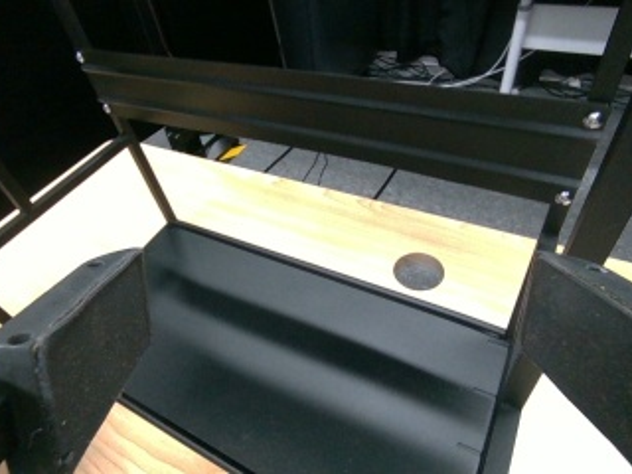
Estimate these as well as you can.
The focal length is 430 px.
Q1. Compute the depth of the spot at (394, 346) in camera coordinates.
(A) 8.0 centimetres (B) 20.9 centimetres (C) 13.0 centimetres (D) 33.7 centimetres
A1. D

Q2. How far off is the spot at (453, 202) from the spot at (301, 334)?
(A) 68.5 centimetres (B) 121.5 centimetres (C) 215.4 centimetres
A2. B

Q3. The spot at (301, 334) is how far from the camera?
(A) 35.3 centimetres (B) 22.9 centimetres (C) 14.9 centimetres
A3. A

Q4. closer one? the spot at (220, 453) / the spot at (453, 202)
(A) the spot at (220, 453) (B) the spot at (453, 202)
A4. A

Q5. If I'm looking through this camera, how far away is the spot at (269, 101)?
(A) 27.6 centimetres (B) 12.8 centimetres (C) 18.8 centimetres
A5. A

Q6. At what distance from the camera does the spot at (469, 48) appear?
(A) 389.4 centimetres (B) 272.2 centimetres (C) 190.2 centimetres (D) 133.0 centimetres
A6. C

Q7. Along the viewing direction, how far away is the spot at (54, 247)?
(A) 23.3 centimetres (B) 46.9 centimetres
A7. B

